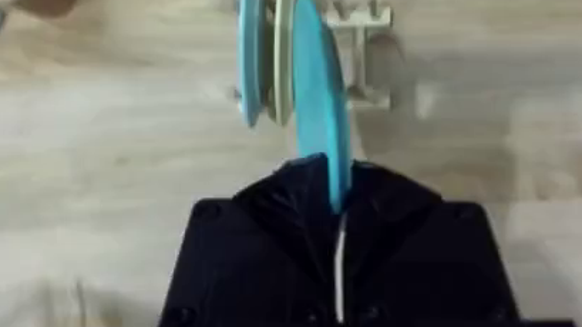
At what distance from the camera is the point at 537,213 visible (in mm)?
402

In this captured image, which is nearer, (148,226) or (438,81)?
(438,81)

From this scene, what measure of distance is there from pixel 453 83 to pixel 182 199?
25.1 centimetres

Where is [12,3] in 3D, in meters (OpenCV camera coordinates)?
(-0.226, -0.131, 0.436)

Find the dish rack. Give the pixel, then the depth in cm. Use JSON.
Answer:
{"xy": [362, 20], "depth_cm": 41.1}

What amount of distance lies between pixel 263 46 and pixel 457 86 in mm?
166

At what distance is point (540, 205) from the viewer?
0.40 meters

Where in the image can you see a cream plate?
[285,34]

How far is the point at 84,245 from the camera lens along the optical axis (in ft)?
1.59

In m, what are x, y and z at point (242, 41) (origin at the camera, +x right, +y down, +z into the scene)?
(-0.030, -0.078, 0.331)

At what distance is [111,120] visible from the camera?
0.48 metres

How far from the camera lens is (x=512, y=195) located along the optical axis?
1.332 feet

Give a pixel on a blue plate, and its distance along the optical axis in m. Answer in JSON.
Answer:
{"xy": [252, 47], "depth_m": 0.336}

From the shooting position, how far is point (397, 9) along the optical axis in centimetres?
42.1

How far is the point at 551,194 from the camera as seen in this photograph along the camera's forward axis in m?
0.40

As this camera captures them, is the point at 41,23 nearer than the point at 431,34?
No

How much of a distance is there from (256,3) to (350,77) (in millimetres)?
120

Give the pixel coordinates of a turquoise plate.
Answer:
[320, 98]

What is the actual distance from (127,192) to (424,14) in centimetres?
29.9

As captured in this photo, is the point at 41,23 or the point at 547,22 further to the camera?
the point at 41,23

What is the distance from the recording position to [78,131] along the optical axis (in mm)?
484
